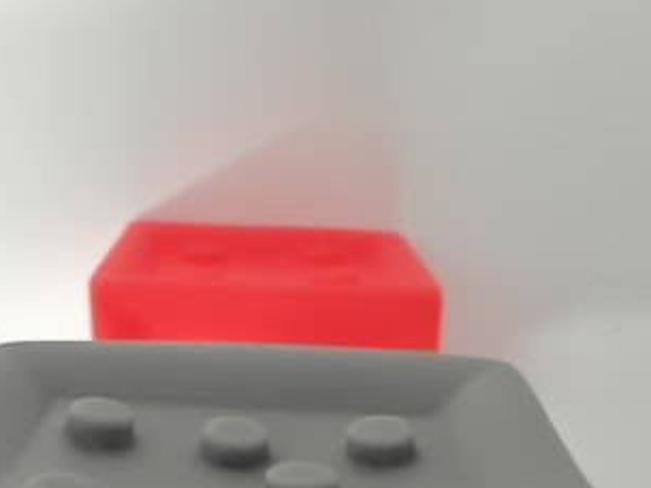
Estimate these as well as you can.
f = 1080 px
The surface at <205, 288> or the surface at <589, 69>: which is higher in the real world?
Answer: the surface at <205, 288>
